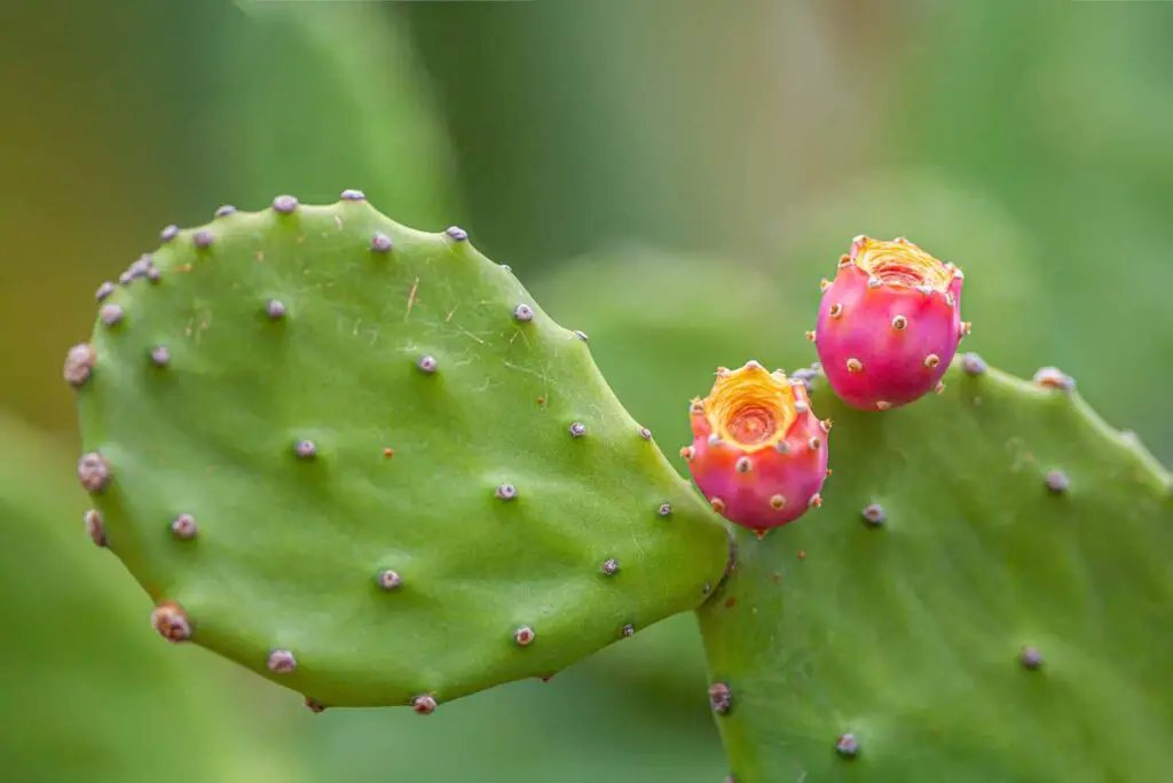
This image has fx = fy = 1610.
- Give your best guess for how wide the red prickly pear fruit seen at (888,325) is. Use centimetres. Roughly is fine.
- 4 centimeters
